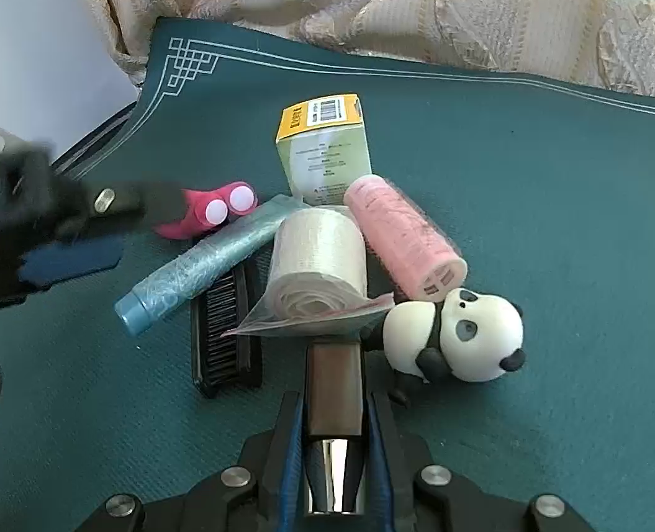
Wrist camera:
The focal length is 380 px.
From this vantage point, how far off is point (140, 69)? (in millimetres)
435 mm.

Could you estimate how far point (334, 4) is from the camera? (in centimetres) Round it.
37 cm.

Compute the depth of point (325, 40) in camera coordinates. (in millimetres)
406 mm.

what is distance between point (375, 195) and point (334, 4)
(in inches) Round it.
13 in.

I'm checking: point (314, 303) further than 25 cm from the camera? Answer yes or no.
No.

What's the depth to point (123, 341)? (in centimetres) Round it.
18 cm.

